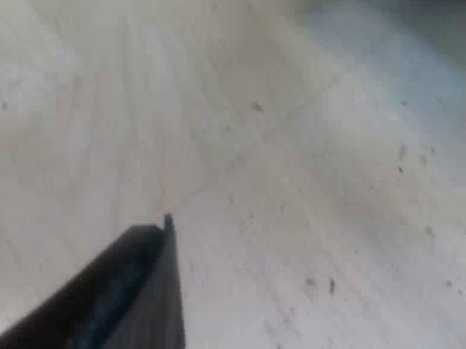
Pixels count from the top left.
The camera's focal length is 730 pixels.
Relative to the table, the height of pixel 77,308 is 14cm.
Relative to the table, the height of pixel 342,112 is 0cm.
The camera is 22cm above the table.
